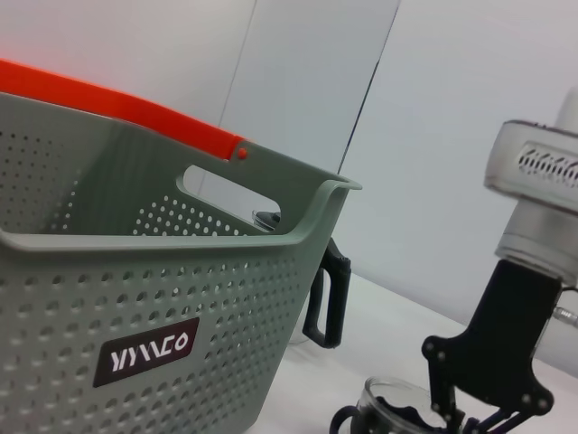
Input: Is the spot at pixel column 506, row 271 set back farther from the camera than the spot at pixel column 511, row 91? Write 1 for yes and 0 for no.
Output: 0
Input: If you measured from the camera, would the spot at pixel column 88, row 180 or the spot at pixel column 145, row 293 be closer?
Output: spot at pixel column 145, row 293
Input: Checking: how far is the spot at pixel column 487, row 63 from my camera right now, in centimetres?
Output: 88.3
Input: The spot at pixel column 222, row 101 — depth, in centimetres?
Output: 63.4
